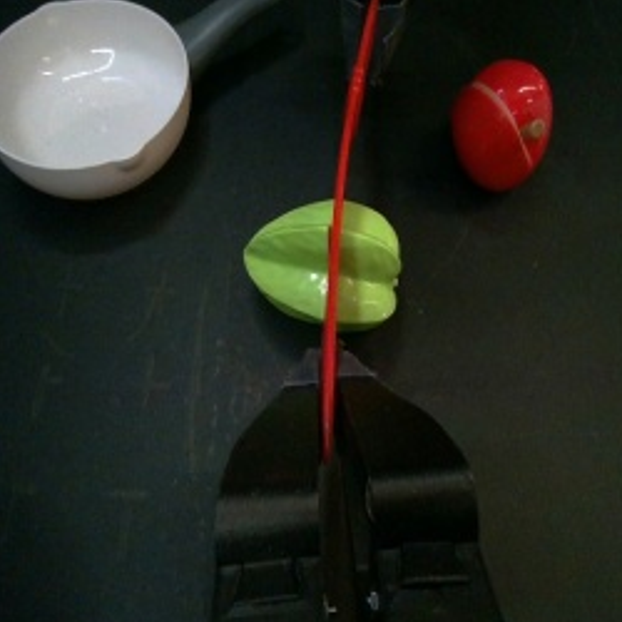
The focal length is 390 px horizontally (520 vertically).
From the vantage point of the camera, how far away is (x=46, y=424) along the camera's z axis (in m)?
0.182

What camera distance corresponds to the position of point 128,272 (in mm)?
211

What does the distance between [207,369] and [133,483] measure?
0.050m

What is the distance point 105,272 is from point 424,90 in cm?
21.9

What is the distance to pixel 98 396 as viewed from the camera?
0.187m

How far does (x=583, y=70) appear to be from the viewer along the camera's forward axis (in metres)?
0.279

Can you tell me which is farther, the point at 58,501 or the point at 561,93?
the point at 561,93

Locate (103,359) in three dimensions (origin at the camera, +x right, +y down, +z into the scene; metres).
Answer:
(-0.103, 0.018, 0.194)

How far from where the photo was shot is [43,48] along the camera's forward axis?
242 mm

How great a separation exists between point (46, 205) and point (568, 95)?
343 millimetres

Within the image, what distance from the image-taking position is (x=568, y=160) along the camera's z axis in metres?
0.249

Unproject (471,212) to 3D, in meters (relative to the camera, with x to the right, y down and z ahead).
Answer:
(0.096, -0.044, 0.232)

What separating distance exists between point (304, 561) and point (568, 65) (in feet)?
1.081

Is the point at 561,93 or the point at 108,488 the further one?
the point at 561,93

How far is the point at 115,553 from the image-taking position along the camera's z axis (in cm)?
16.4

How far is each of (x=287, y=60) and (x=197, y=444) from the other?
20.3 centimetres

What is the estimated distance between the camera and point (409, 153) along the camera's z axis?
24.6 centimetres

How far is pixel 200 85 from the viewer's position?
26.2 centimetres

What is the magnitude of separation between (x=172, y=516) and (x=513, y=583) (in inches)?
5.88

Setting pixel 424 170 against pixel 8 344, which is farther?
pixel 424 170

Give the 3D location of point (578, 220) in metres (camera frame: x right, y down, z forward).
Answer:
(0.162, -0.041, 0.233)
